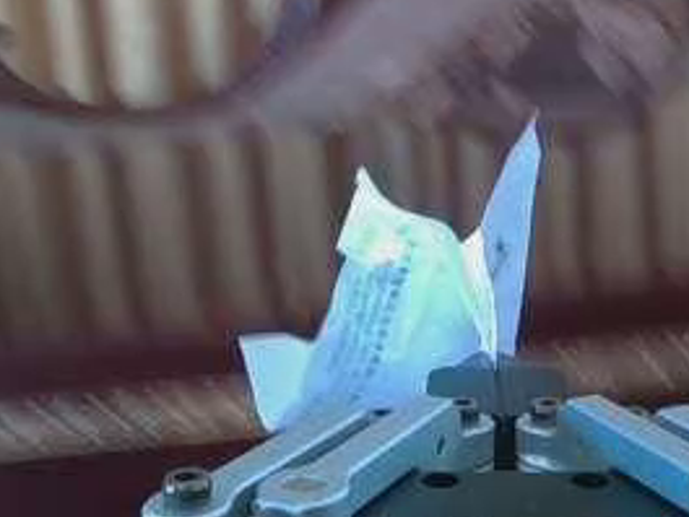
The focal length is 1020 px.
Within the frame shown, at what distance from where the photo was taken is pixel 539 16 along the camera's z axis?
1.659 m

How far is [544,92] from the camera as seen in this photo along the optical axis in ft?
5.393

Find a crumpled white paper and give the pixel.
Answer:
(409, 300)

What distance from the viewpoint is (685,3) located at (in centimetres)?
187.3

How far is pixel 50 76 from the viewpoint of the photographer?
249.7 cm

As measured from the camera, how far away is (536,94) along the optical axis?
1648mm
